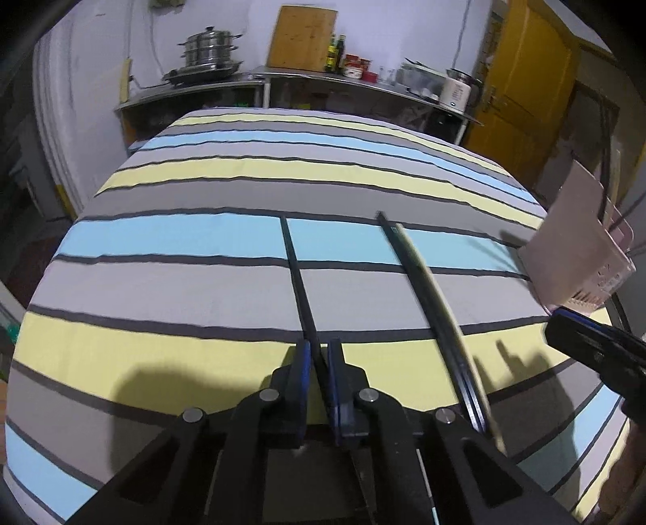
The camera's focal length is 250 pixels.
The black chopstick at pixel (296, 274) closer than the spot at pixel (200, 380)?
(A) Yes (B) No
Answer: (B)
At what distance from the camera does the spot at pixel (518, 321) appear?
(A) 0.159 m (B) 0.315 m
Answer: (A)
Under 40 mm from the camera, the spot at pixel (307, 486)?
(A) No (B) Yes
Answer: (A)
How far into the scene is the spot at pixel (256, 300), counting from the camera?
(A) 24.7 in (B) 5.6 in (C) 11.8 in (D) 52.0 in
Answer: (B)
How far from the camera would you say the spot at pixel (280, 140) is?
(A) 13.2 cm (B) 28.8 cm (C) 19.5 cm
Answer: (B)
